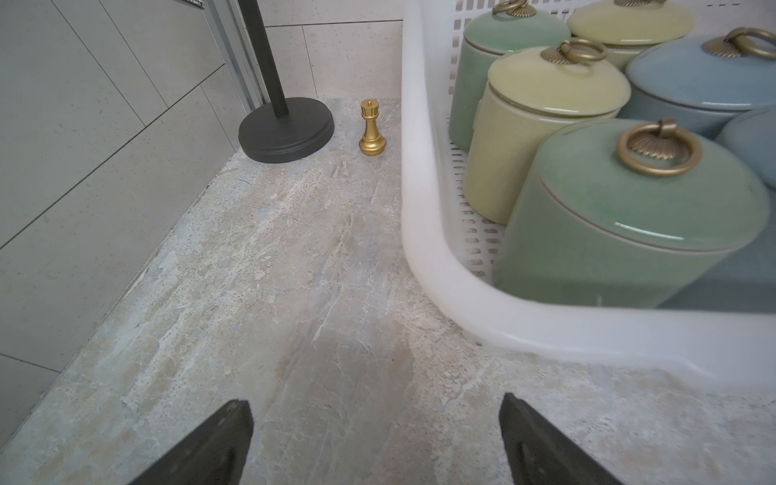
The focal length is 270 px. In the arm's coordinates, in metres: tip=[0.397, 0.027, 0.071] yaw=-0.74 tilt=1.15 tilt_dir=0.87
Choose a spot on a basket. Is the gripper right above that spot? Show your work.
Basket: pixel (413, 189)
Where the gripper would land: (387, 434)
Offset right in the picture ≈ 0.016 m
Offset up in the picture ≈ 0.057 m
Picture right, in the arm's axes = (cos(yaw), sin(yaw)) = (cos(-0.74), sin(-0.74)) = (0.738, -0.674)
Picture up, in the arm's axes = (-sin(yaw), cos(yaw)) = (0.674, 0.738)
Move = offset right × picture right + offset up × picture up = 0.016 × (0.738, -0.674) + 0.057 × (0.674, 0.738) = (0.050, 0.031) m
Target = tip + move = (0.397, 0.027) + (0.050, 0.031) = (0.447, 0.058) m
Length of the move = √(0.050² + 0.031²) = 0.059 m
Lined up (within 0.02 m)? 0.059 ≥ 0.02, so no
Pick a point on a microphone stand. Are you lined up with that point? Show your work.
Microphone stand: pixel (285, 129)
Where the gripper would land: (387, 434)
Offset right in the picture ≈ -0.108 m
Offset up in the picture ≈ 0.271 m
Picture right, in the arm's axes = (cos(yaw), sin(yaw)) = (cos(-0.74), sin(-0.74)) = (0.738, -0.674)
Picture up, in the arm's axes = (-sin(yaw), cos(yaw)) = (0.674, 0.738)
Move = offset right × picture right + offset up × picture up = -0.108 × (0.738, -0.674) + 0.271 × (0.674, 0.738) = (0.103, 0.273) m
Target = tip + move = (0.397, 0.027) + (0.103, 0.273) = (0.500, 0.300) m
Length of the move = √(0.103² + 0.273²) = 0.292 m
Lined up (within 0.02 m)? 0.292 ≥ 0.02, so no
